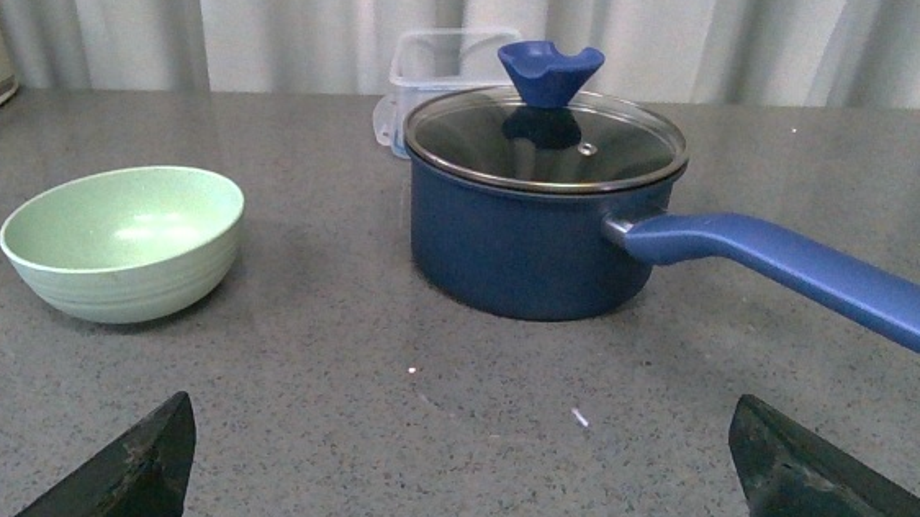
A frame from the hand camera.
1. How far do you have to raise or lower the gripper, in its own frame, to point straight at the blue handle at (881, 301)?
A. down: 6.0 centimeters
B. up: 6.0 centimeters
A
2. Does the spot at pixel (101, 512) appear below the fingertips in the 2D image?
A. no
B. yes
B
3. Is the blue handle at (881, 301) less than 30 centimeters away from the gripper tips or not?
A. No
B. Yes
B
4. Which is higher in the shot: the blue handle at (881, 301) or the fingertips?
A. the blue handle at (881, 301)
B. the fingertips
A
